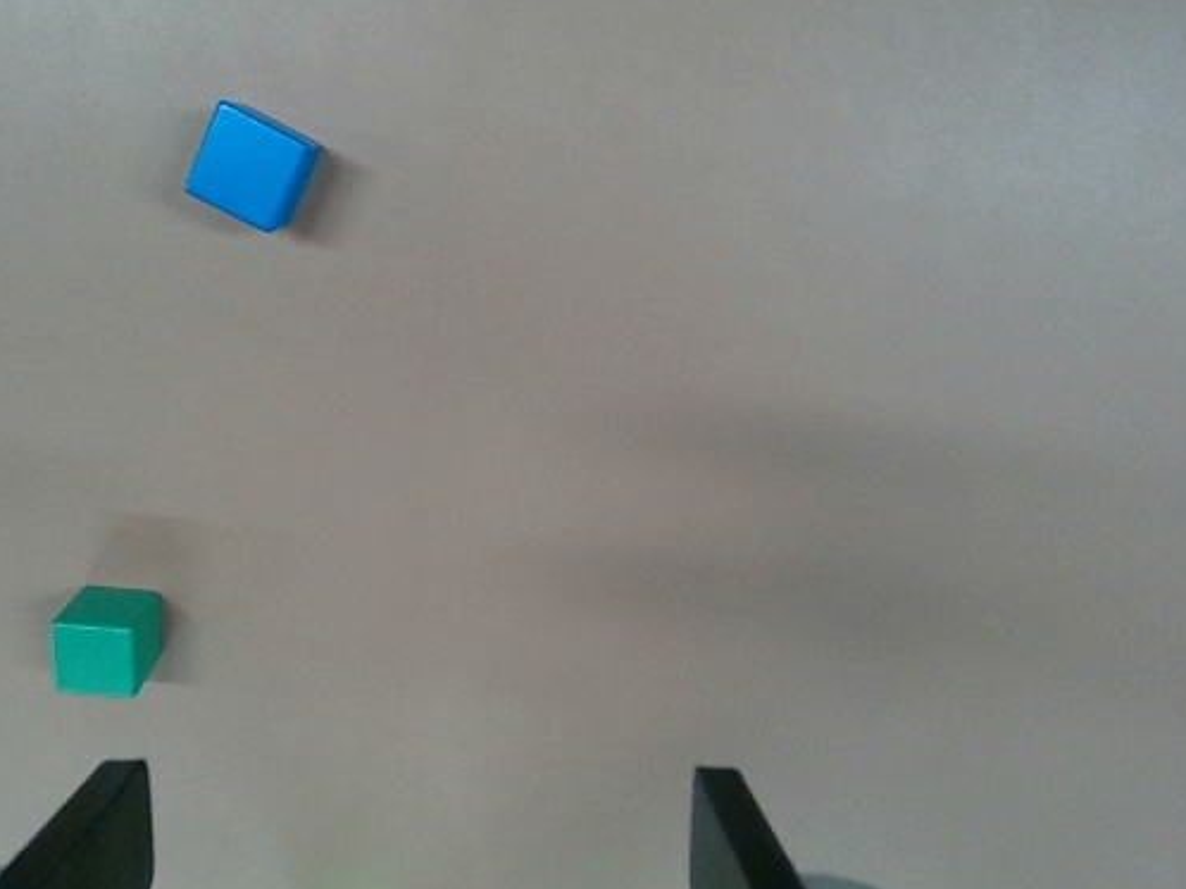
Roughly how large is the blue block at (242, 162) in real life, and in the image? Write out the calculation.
Real size ≈ 5.3 cm
Endpoints: (203, 145), (303, 190)
Size in pixels = √((303 − 203)² + (190 − 145)²) = 110 px
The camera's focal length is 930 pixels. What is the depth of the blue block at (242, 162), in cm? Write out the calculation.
Depth = focal length × real size / size in pixels = 930 × 5.3 / 110 = 44.8 cm
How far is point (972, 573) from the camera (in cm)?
60.6
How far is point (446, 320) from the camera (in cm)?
54.6
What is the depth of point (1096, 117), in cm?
51.9
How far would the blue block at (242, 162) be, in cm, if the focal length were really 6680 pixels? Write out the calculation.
Depth = focal length × real size / size in pixels = 6680 × 5.3 / 110 = 321.9 cm
